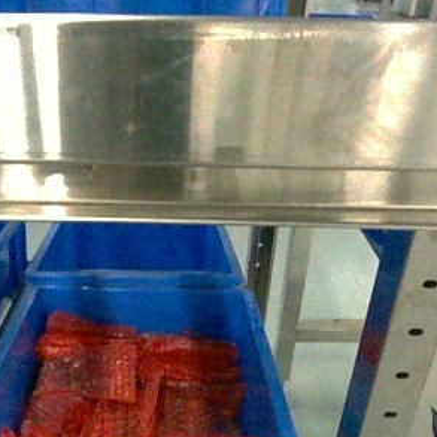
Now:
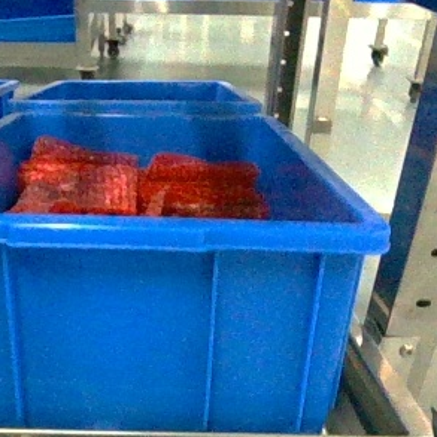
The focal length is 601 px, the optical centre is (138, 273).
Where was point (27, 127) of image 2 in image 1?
[43, 300]
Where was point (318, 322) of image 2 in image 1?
out of view
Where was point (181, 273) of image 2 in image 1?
out of view
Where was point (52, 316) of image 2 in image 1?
out of view
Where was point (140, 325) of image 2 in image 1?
out of view
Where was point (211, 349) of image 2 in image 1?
out of view
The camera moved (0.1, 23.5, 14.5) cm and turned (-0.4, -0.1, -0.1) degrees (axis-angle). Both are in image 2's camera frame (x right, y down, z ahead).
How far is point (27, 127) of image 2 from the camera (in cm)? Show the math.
In image 1: (43, 300)
Lens distortion: small
With the camera's turn undone = (43, 300) rotated by (0.4, 0.1, 0.1) degrees = (44, 296)
Disparity in y = 296 - 127 = 169 px
Pixels from centre = 296 - 273 = 23 px
Depth = (focal length × move down - pixels from centre × move ahead) / disparity = (601 × 23.5 - 23 × 14.5) / 169 = (14123.5 - 333.5) / 169 = 13790 / 169 = 81.6 cm
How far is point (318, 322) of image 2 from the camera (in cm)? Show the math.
In image 1: out of view, so can't triangulate
Depth by eye ≈ 40.4 cm
